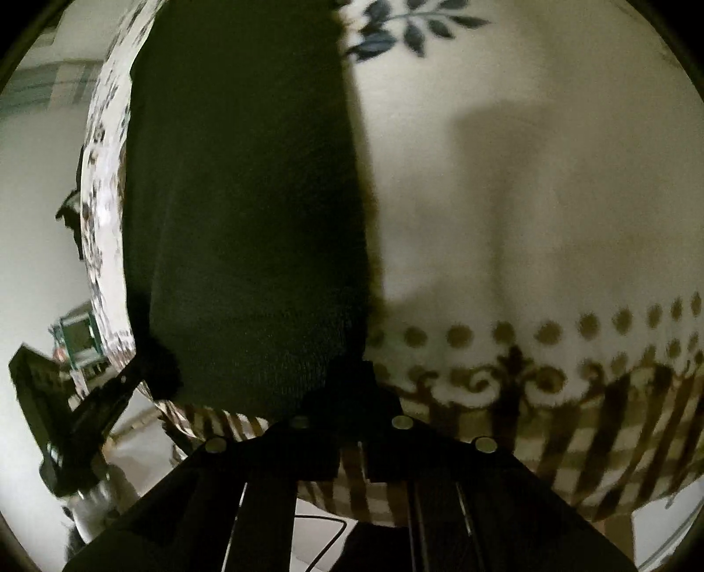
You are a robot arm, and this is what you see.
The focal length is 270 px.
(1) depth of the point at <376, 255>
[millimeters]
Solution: 120
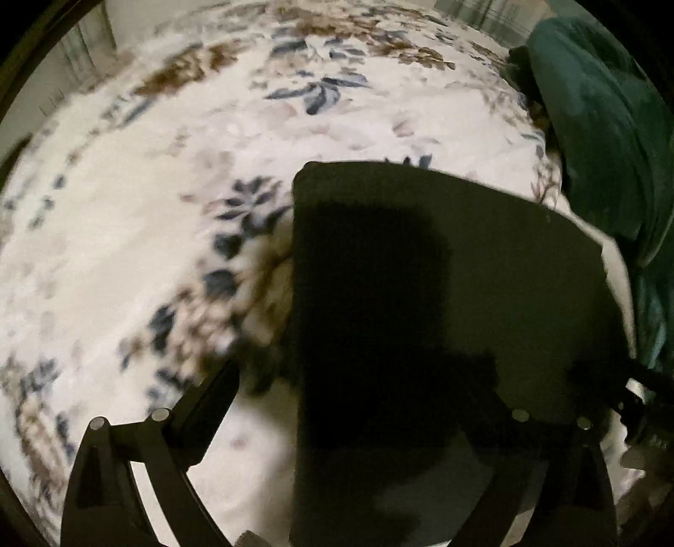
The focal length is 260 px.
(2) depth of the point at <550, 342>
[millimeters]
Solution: 141
